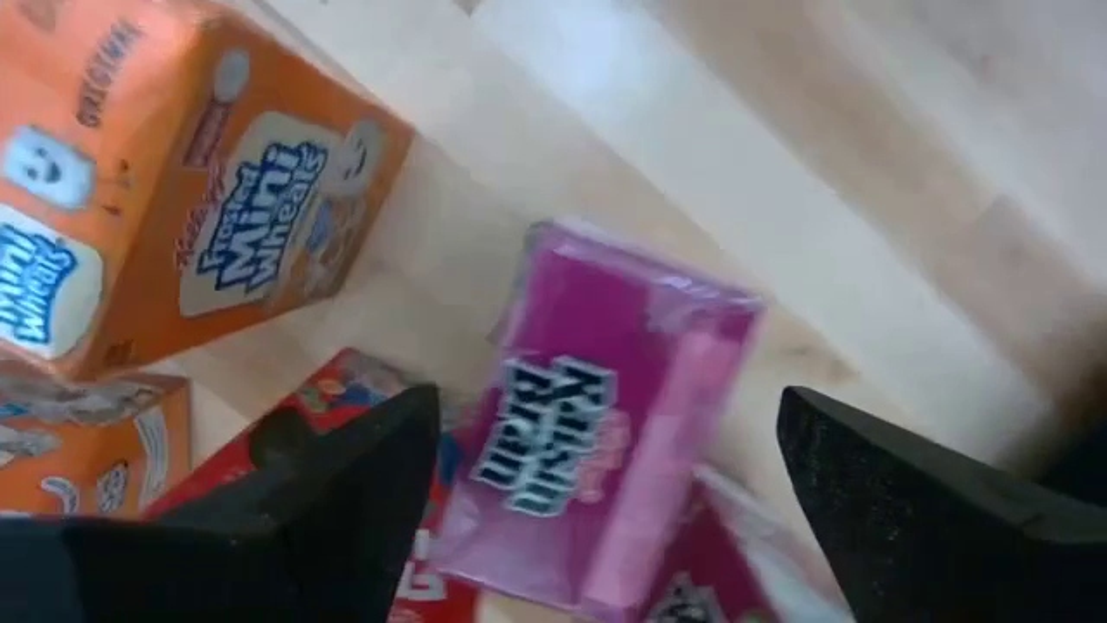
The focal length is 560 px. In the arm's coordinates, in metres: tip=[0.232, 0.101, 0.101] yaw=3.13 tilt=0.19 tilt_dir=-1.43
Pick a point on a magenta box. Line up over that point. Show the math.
Magenta box: at (625, 343)
Going straight down, the gripper lands at: (610, 409)
Gap right in the picture ≈ 0.002 m
Gap up in the picture ≈ 0.015 m
Picture right, in the arm's axes = (cos(yaw), sin(yaw)) = (cos(3.13), sin(3.13)) = (-1.000, 0.012)
Picture up, in the arm's axes = (-sin(yaw), cos(yaw)) = (-0.012, -1.000)
Move = gap right * picture right + gap up * picture up = 0.002 * (-1.000, 0.012) + 0.015 * (-0.012, -1.000) = (-0.002, -0.015) m
Goal = tip + move = (0.232, 0.101) + (-0.002, -0.015) = (0.230, 0.086) m
Length of the move = sqrt((-0.002)^2 + (-0.015)^2) = 0.015 m
Lined up already (within 0.02 m)? 0.015 < 0.02, so yes
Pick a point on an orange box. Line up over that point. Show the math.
Orange box: at (201, 163)
Going straight down, the gripper lands at: (610, 409)
Gap right in the picture ≈ -0.076 m
Gap up in the picture ≈ 0.047 m
Picture right, in the arm's axes = (cos(yaw), sin(yaw)) = (cos(3.13), sin(3.13)) = (-1.000, 0.012)
Picture up, in the arm's axes = (-sin(yaw), cos(yaw)) = (-0.012, -1.000)
Move = gap right * picture right + gap up * picture up = -0.076 * (-1.000, 0.012) + 0.047 * (-0.012, -1.000) = (0.075, -0.048) m
Goal = tip + move = (0.232, 0.101) + (0.075, -0.048) = (0.307, 0.053) m
Length of the move = sqrt(0.075^2 + (-0.048)^2) = 0.089 m
Lined up already (within 0.02 m)? 0.089 >= 0.02, so no
